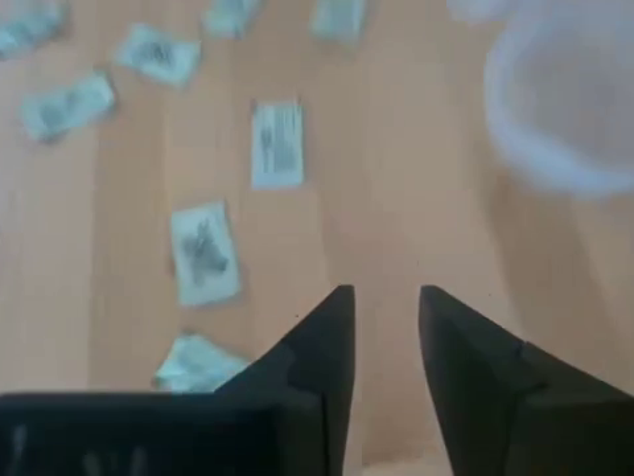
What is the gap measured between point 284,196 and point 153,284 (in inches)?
3.51

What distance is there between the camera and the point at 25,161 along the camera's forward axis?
0.933 feet

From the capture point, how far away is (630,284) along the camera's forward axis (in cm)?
21.0

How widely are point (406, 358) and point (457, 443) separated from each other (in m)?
0.137

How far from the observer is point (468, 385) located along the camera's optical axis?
0.072 meters

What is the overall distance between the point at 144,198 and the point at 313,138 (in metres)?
0.110

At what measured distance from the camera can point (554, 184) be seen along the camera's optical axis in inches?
9.20

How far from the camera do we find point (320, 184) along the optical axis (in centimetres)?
25.3

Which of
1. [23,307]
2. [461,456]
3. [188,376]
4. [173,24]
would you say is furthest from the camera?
[173,24]

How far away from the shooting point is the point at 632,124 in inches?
9.10

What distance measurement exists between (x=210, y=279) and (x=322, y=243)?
0.066 m

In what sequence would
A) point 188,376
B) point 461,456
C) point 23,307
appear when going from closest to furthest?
point 461,456 → point 188,376 → point 23,307

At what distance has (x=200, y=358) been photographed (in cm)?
22.6

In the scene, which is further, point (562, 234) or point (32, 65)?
point (32, 65)

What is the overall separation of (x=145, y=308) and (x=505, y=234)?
0.202 m

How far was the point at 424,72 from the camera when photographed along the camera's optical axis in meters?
0.273

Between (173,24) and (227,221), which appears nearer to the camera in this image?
(227,221)

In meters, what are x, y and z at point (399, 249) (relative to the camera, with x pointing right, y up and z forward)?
(0.046, -0.006, 0.233)

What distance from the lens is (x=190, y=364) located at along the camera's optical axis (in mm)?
225

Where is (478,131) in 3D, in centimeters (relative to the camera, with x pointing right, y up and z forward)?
(9.8, 6.4, 25.2)

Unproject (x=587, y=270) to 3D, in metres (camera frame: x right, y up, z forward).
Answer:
(0.143, -0.017, 0.216)

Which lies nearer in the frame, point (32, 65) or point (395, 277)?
point (395, 277)

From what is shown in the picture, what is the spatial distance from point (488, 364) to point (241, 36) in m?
0.298
